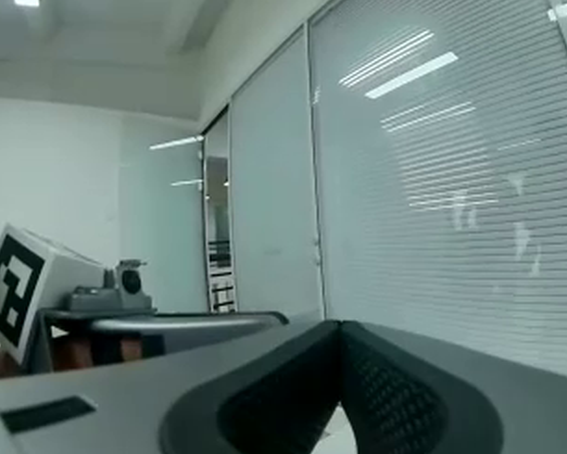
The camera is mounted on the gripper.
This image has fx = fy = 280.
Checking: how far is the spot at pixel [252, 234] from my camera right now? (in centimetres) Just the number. 189.4
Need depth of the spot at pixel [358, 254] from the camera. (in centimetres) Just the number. 109.8
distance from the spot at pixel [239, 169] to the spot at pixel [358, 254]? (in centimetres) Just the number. 128.2
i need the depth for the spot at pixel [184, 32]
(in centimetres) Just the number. 280.6
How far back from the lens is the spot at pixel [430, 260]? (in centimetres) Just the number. 81.8
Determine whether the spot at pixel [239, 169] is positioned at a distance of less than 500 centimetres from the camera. Yes
